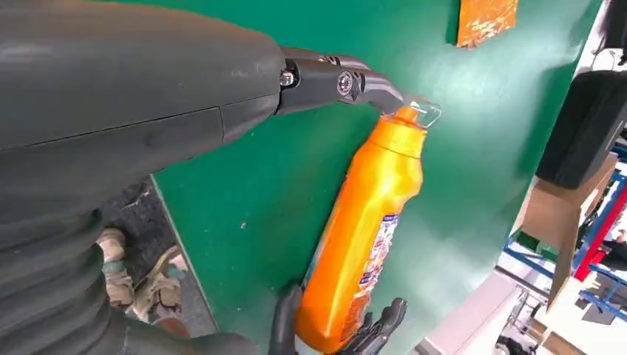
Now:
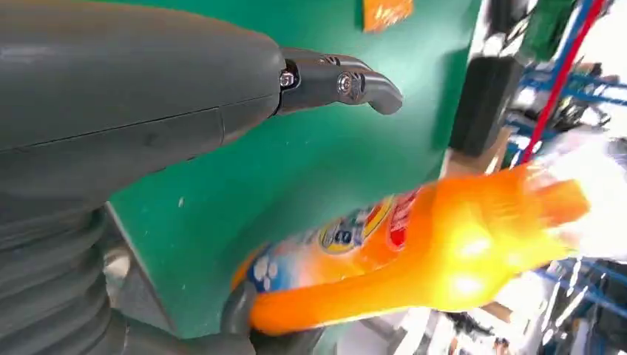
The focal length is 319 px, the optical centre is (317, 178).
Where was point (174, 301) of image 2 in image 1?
[228, 322]
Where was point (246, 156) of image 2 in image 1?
[315, 179]
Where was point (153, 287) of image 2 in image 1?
[208, 307]
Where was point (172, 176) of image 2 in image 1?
[237, 197]
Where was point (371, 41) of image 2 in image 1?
[463, 55]
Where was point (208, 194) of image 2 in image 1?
[272, 217]
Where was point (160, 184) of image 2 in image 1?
[224, 205]
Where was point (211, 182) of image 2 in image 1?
[276, 204]
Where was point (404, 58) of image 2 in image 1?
[498, 74]
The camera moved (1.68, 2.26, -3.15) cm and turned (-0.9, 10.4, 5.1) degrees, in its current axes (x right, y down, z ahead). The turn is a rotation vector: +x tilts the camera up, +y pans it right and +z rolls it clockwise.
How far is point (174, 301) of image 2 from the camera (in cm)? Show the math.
Match in image 1: (228, 322)
Lens distortion: small
With the camera's turn undone = (228, 322) rotated by (0.9, -10.4, -5.1) degrees = (177, 336)
Shift in y = 336 − 301 = 35 px
Pixels from centre = 336 − 178 = 158 px
Depth = (focal length × move down − pixels from centre × move ahead) / shift = (319 × 2.26 − 158 × (-3.15)) / 35 = (720.94 − (-497.7)) / 35 = 1218.64 / 35 = 34.8 cm
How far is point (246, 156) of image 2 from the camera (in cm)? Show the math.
Match in image 1: (315, 179)
Lens distortion: small
With the camera's turn undone = (315, 179) rotated by (0.9, -10.4, -5.1) degrees = (256, 177)
Shift in y = 177 − 156 = 21 px
Pixels from centre = 177 − 178 = -1 px
Depth = (focal length × move down − pixels from centre × move ahead) / shift = (319 × 2.26 − (-1) × (-3.15)) / 21 = (720.94 − 3.15) / 21 = 717.79 / 21 = 34.2 cm
